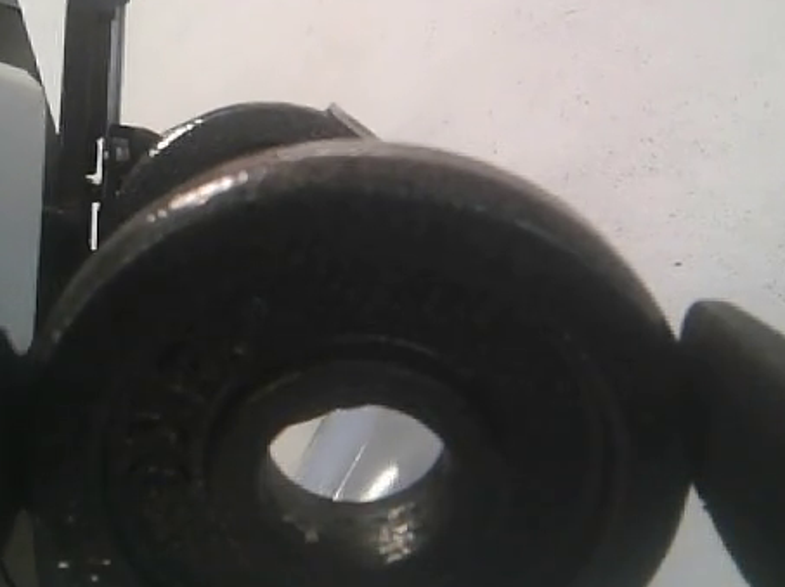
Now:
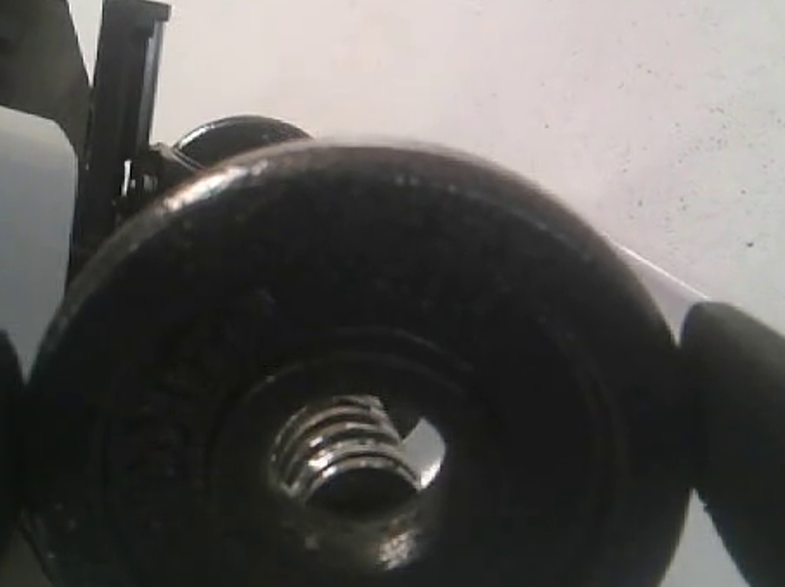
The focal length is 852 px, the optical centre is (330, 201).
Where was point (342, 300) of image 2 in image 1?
moved
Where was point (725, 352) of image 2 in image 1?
on the gripper
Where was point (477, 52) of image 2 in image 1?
[429, 80]
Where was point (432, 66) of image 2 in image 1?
[387, 91]
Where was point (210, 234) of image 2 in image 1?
moved
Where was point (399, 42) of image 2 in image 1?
[355, 67]
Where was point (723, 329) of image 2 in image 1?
on the gripper
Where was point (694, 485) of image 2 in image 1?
on the gripper
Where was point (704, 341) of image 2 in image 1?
on the gripper
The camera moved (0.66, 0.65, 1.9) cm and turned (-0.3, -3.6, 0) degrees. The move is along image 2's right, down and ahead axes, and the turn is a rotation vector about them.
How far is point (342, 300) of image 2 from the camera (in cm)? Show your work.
Same point in image 1: it moved, so can't triangulate
Depth by eye ≈ 10.0 cm
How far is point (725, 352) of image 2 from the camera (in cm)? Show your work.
Same point in image 1: it moves with the camera, so can't triangulate
Depth by eye ≈ 9.9 cm
